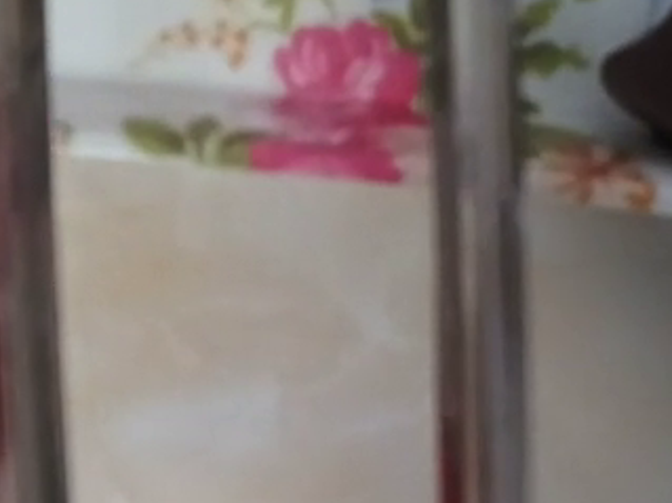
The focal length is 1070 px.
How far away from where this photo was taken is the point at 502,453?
0.456 feet

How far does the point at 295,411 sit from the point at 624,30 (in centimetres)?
6.5

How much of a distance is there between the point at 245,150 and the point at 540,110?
0.127 ft

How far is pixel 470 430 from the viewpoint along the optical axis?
0.139 m

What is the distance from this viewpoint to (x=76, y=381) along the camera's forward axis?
0.140m

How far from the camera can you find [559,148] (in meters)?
0.129

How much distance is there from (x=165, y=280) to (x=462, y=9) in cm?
5.2

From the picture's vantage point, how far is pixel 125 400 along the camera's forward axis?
0.140m

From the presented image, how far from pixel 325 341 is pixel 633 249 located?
0.042 metres

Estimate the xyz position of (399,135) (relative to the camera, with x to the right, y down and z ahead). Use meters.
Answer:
(0.007, -0.014, 0.128)

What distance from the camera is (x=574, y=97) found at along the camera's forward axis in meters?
0.135

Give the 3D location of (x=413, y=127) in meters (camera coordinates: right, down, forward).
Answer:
(0.009, -0.015, 0.130)

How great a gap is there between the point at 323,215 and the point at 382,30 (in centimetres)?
2.5

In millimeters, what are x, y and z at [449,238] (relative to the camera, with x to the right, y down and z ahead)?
(15, -2, 139)

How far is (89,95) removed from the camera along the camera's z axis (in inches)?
5.18

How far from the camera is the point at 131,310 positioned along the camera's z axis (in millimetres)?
140

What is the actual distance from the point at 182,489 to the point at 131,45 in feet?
0.193

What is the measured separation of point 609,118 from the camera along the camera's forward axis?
0.441 ft
